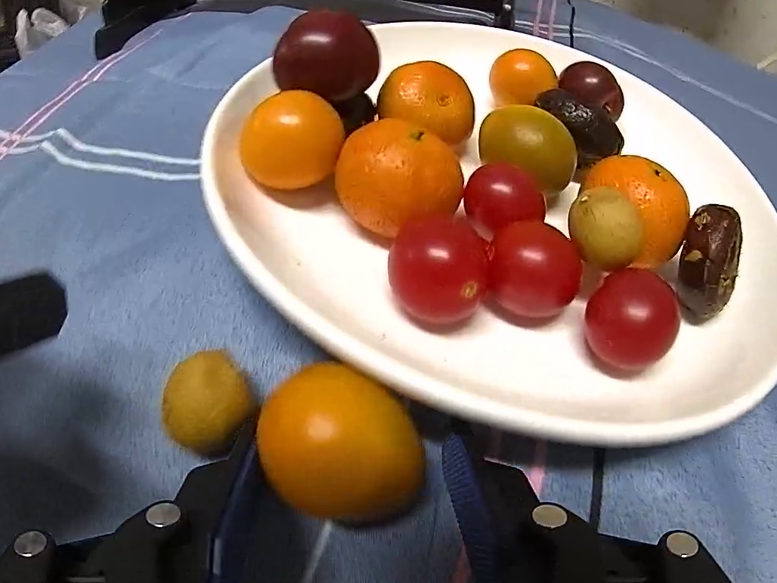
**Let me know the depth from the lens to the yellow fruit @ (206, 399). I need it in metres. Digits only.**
0.112

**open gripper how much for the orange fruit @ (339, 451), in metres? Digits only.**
0.037

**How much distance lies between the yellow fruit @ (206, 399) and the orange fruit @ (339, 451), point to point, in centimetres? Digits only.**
3.8

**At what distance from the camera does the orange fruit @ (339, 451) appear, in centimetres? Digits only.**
9.5

